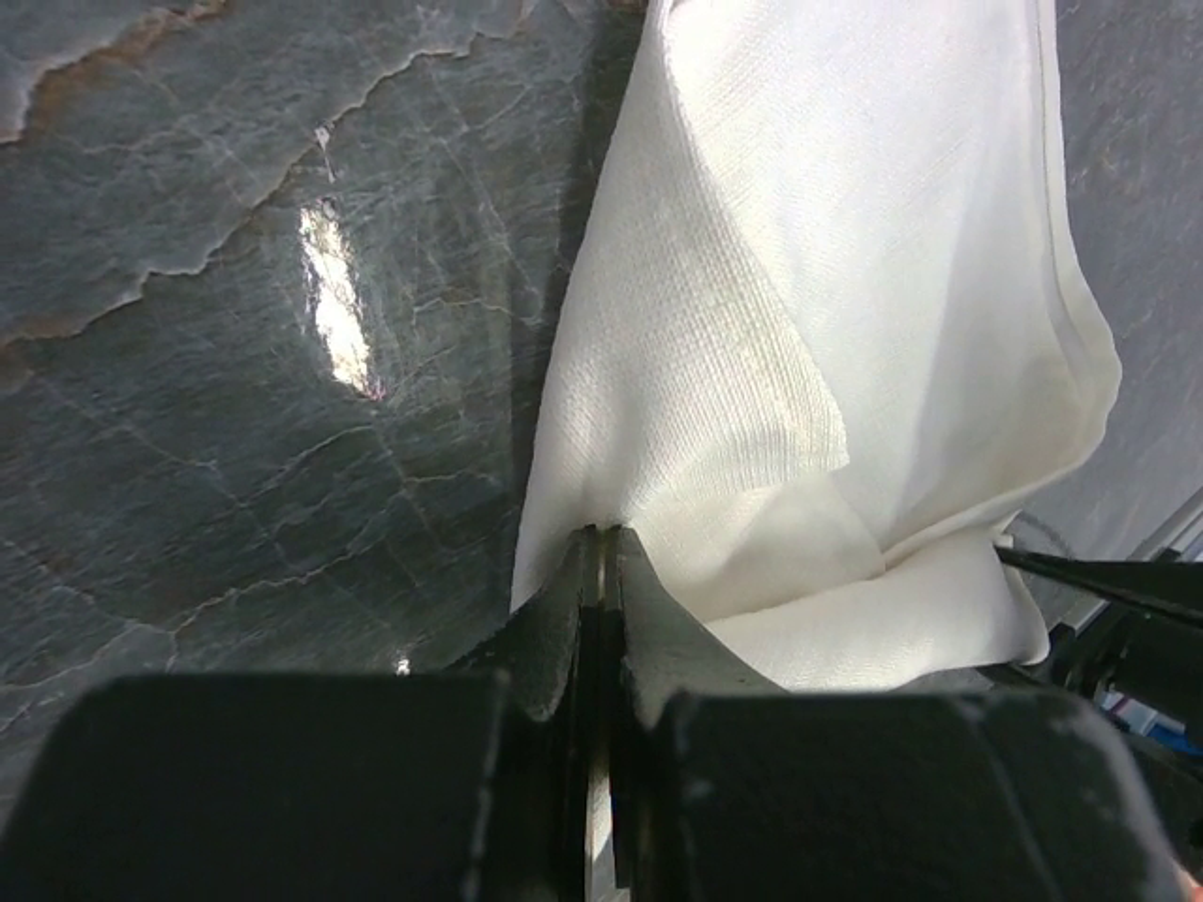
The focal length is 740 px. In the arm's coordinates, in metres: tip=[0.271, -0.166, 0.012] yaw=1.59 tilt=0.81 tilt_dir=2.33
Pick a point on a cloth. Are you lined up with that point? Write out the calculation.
Cloth: pixel (833, 348)
Spot straight below the gripper: (582, 533)
Error right in the image ≈ 0.078 m
Error up in the image ≈ 0.030 m
Image right, in the arm's axes = (cos(yaw), sin(yaw)) = (cos(1.59), sin(1.59)) = (-0.019, 1.000)
Image up, in the arm's axes = (-sin(yaw), cos(yaw)) = (-1.000, -0.019)
Move = error right * image right + error up * image up = 0.078 * (-0.019, 1.000) + 0.030 * (-1.000, -0.019) = (-0.031, 0.077) m
Target = tip + move = (0.271, -0.166) + (-0.031, 0.077) = (0.240, -0.089) m
Length of the move = sqrt((-0.031)^2 + 0.077^2) = 0.083 m
Lined up (within 0.02 m)? 0.083 >= 0.02, so no
